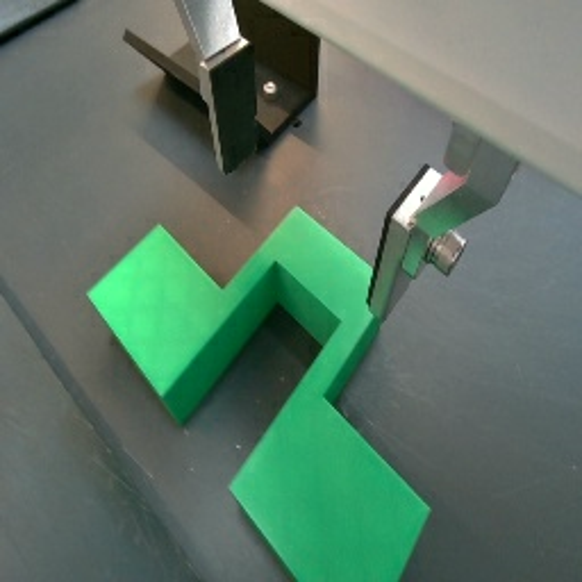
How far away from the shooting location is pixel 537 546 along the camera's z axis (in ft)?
0.49

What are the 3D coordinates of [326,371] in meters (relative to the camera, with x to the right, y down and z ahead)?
(0.018, 0.026, 0.152)

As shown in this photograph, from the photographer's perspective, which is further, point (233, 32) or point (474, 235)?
point (474, 235)

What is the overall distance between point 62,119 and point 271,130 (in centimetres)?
17.1

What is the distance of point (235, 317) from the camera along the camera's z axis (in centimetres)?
17.0

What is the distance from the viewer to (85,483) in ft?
0.48

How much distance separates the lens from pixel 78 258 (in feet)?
0.72

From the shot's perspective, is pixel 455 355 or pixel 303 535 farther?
pixel 455 355

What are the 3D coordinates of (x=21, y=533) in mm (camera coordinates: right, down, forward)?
(-92, 63, 123)

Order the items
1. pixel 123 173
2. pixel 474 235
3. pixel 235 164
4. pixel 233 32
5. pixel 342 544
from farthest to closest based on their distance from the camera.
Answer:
pixel 123 173
pixel 474 235
pixel 235 164
pixel 233 32
pixel 342 544

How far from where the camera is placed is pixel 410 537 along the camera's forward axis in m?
0.12

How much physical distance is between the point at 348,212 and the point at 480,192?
14.2 centimetres

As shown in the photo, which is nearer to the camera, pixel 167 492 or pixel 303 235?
pixel 167 492

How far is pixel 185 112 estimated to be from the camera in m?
0.28

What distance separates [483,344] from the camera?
188 millimetres

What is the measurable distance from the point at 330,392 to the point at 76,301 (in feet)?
0.50

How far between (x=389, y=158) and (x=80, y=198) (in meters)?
0.22

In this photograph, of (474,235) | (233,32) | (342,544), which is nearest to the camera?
(342,544)

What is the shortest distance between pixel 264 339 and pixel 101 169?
16.1cm

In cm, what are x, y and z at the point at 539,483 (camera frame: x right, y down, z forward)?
(11.5, 6.5, 15.9)

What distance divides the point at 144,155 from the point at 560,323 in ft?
0.91

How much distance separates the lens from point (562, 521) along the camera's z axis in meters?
0.15

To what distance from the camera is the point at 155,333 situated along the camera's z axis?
0.16 meters
